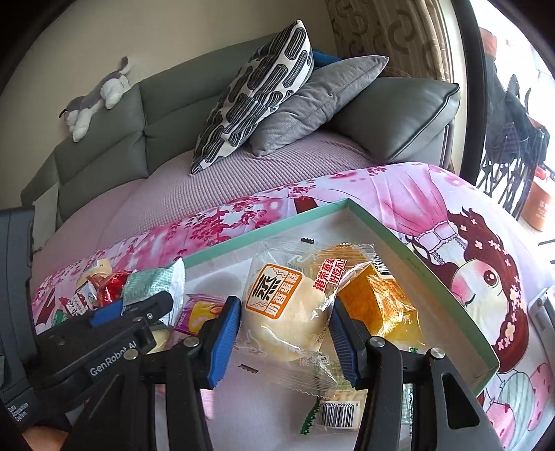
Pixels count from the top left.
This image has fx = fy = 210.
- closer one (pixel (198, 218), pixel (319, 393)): Pixel (319, 393).
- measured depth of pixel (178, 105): 0.73 m.
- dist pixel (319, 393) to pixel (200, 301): 0.11 m.
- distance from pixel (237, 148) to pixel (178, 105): 0.60 m.
